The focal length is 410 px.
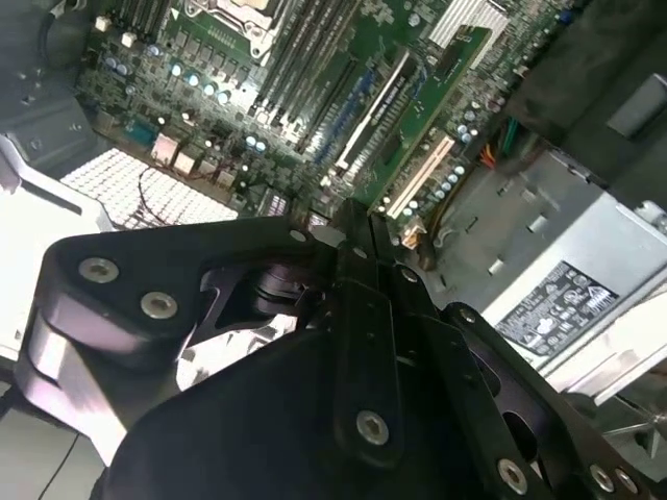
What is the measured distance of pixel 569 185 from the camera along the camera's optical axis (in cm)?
25.1

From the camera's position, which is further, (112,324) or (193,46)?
(193,46)

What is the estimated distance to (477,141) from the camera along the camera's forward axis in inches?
13.49

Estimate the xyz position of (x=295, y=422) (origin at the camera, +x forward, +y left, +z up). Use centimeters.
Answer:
(6.8, 0.6, -2.9)

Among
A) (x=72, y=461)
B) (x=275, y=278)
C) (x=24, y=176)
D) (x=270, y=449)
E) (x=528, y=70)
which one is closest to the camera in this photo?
(x=270, y=449)

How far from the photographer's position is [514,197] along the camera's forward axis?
0.297 m

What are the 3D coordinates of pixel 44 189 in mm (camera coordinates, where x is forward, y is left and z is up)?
(243, 171, 34)

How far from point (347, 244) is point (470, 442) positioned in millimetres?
71

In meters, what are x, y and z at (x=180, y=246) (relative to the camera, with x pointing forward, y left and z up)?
(0.090, 0.033, 0.000)

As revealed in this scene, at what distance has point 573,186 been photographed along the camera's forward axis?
9.76 inches

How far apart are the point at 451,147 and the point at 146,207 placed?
9.83 inches

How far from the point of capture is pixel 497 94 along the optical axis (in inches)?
13.22

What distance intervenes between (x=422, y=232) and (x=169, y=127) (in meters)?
0.235

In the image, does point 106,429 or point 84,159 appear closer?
point 106,429

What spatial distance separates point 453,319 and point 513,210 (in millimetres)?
200

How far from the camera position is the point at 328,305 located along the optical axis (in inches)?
3.92

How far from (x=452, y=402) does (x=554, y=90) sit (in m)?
0.264

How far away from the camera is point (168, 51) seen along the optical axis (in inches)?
12.88

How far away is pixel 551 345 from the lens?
0.278 metres

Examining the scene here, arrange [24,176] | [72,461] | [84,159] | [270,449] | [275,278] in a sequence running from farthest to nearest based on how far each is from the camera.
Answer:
1. [72,461]
2. [84,159]
3. [24,176]
4. [275,278]
5. [270,449]

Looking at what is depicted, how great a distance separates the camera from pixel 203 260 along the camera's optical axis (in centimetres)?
8.9

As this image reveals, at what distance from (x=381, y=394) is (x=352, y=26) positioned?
31.1cm

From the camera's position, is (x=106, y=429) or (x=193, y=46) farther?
(x=193, y=46)
